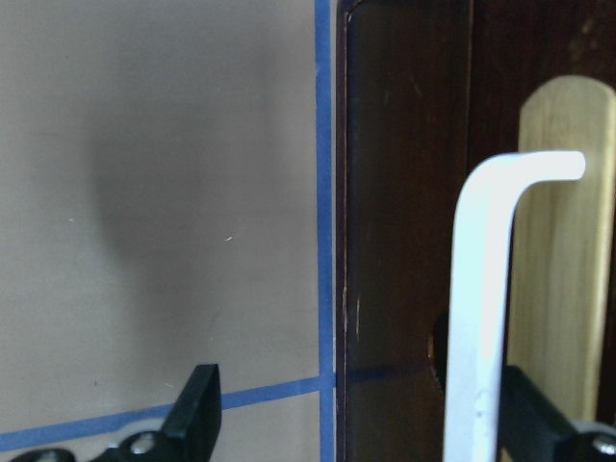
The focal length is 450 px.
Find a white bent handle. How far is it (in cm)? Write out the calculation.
Pixel: (493, 190)
Endpoints: (444, 430), (531, 153)
Size in pixels = sqrt((531 - 444)^2 + (430 - 153)^2) = 290 px
Physical size ≈ 8.2 cm
Depth = focal length * physical size / size in pixels = 450 * 8.2 / 290 = 12.7 cm
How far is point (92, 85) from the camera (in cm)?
22.6
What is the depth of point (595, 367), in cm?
11.9
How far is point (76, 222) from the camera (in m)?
0.232
